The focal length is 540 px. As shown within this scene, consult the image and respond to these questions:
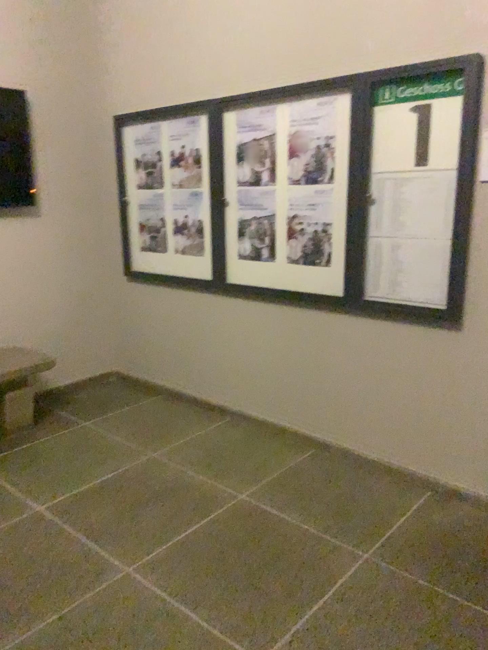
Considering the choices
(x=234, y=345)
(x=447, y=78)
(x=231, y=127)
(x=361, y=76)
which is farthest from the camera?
(x=234, y=345)

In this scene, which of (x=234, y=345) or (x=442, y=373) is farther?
(x=234, y=345)

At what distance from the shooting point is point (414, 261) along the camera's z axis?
8.45ft

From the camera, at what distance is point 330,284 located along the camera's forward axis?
294 cm

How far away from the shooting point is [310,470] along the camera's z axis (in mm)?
2846

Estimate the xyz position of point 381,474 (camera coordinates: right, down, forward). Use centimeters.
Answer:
(71, 81, 279)

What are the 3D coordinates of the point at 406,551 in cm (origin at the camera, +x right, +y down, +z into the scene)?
(67, 96, 221)

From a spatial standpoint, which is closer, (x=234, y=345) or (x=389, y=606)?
(x=389, y=606)

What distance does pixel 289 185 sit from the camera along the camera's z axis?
300 centimetres

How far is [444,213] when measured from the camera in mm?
2439

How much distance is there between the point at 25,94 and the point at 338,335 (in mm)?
2536

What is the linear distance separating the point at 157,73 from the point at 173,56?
174 millimetres

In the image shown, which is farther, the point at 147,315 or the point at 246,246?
the point at 147,315

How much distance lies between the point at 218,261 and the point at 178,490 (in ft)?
4.81

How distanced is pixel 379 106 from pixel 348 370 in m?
1.35

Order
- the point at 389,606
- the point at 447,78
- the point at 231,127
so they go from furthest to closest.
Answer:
the point at 231,127, the point at 447,78, the point at 389,606

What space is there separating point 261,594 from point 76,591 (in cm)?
69

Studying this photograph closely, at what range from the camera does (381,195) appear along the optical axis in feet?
8.63

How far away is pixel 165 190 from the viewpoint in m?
3.69

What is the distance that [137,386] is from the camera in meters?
4.09

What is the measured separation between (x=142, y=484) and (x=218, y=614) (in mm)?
948

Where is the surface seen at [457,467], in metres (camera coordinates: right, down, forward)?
(1.04, 0.72, 2.60)

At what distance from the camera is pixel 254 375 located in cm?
343
